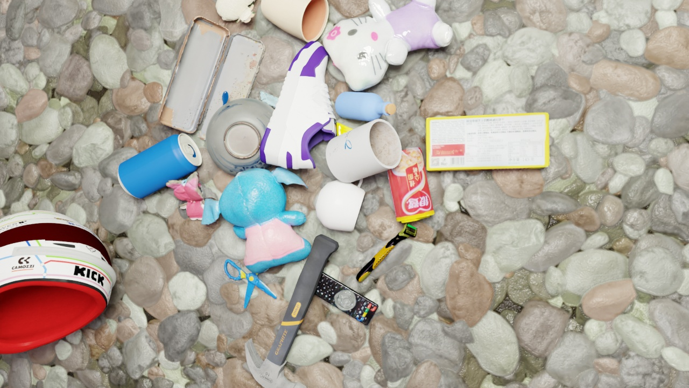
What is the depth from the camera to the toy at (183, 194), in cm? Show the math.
Edge pixels: (186, 180), (200, 220)
Real size parallel to the image plane ≈ 8.3 cm
Size in the image = √((200 − 186)² + (220 − 180)²) = 42 px
Focal length ≈ 490 px
Distance from the camera = focal length × real size ÷ size in the image = 490 × 8.3 ÷ 42 = 96.8 cm
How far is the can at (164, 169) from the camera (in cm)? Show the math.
Edge pixels: (120, 185), (197, 146)
Real size parallel to the image plane ≈ 16.6 cm
Size in the image = √((197 − 120)² + (185 − 146)²) = 86 px
Distance from the camera = focal length × real size ÷ size in the image = 490 × 16.6 ÷ 86 = 94.6 cm
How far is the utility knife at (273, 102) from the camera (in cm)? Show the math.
Edge pixels: (259, 96), (347, 132)
Real size parallel to the image plane ≈ 17.7 cm
Size in the image = √((347 − 259)² + (132 − 96)²) = 95 px
Distance from the camera = focal length × real size ÷ size in the image = 490 × 17.7 ÷ 95 = 91.3 cm
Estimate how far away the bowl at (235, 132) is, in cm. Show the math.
Edge pixels: (235, 99), (235, 174)
Real size parallel to the image plane ≈ 13.7 cm
Size in the image = 174 − 99 = 75 px
Distance from the camera = focal length × real size ÷ size in the image = 490 × 13.7 ÷ 75 = 89.5 cm
